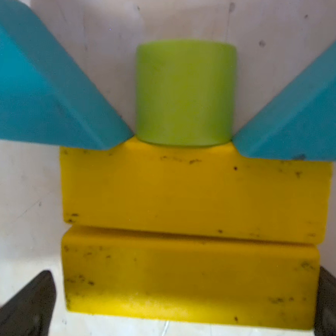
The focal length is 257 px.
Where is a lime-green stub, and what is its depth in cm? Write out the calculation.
Pixel: (185, 93)
Edge pixels: (136, 91), (234, 94)
Size in pixels = sqrt((234 - 136)^2 + (94 - 91)^2) = 98 px
Actual size ≈ 3.3 cm
Distance from the camera = focal length * actual size / size in pixels = 257 * 3.3 / 98 = 8.7 cm
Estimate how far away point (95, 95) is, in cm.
9.2
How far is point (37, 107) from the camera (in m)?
0.072
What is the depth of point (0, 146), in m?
0.106
